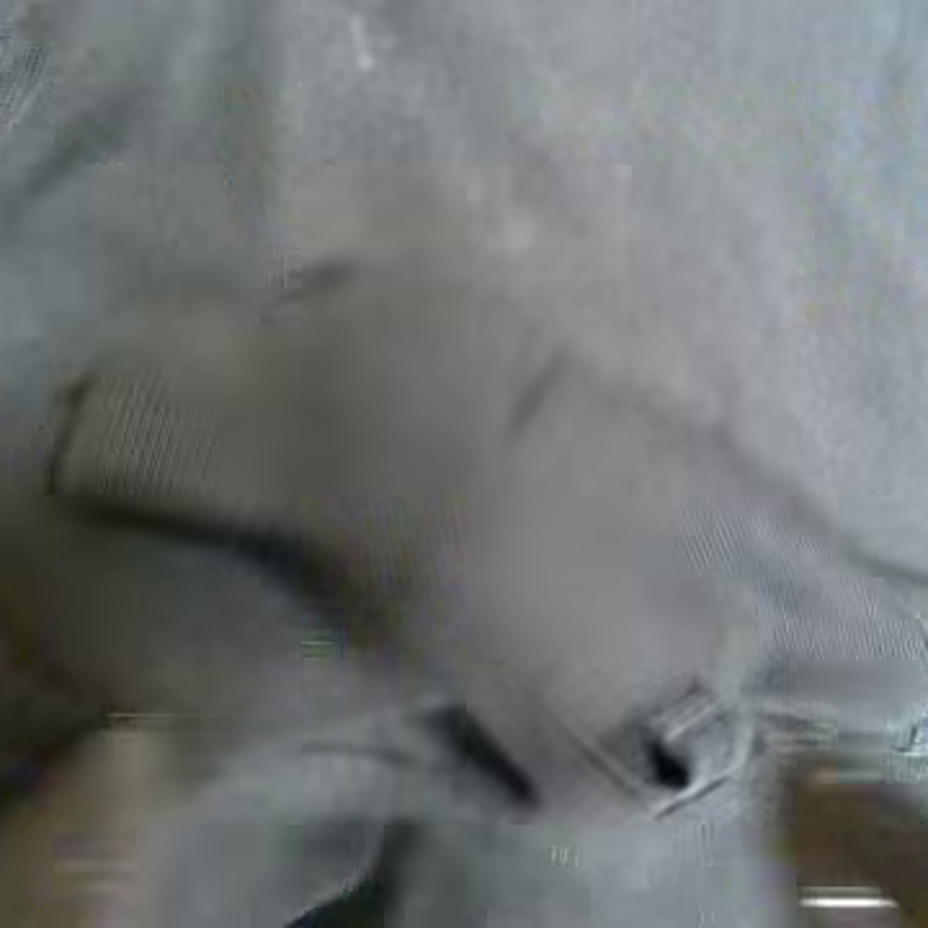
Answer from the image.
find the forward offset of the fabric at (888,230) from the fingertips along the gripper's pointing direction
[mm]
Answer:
~127 mm
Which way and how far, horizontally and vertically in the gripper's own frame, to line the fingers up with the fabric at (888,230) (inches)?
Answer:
right 3.8 in / up 1.4 in
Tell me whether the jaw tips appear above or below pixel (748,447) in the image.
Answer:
below
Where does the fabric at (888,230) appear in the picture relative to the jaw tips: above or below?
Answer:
above
